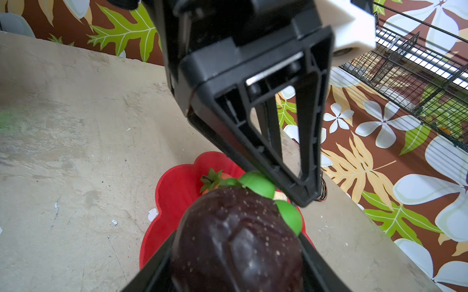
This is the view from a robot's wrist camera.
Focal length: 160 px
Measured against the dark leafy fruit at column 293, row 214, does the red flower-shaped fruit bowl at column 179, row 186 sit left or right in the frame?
left
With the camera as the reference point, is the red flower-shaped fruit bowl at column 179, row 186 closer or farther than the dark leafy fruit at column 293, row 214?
farther
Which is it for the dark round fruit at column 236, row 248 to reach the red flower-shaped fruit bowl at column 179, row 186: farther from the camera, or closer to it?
farther
